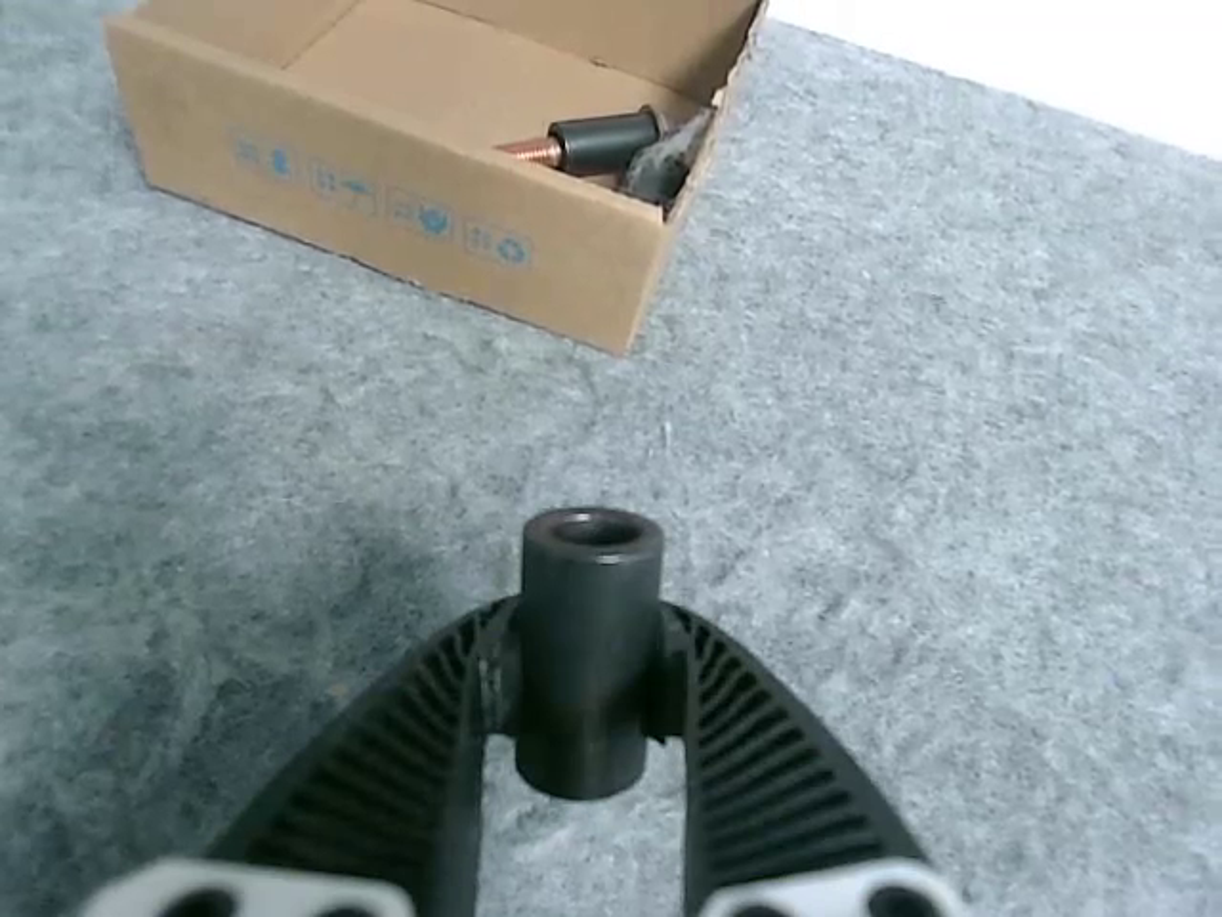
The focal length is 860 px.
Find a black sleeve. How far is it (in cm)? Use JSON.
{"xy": [589, 575], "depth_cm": 11.1}
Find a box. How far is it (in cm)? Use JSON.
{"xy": [384, 213], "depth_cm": 23.4}
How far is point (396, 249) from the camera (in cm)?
24.4
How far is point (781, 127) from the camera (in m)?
0.344
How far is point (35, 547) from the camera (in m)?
0.185
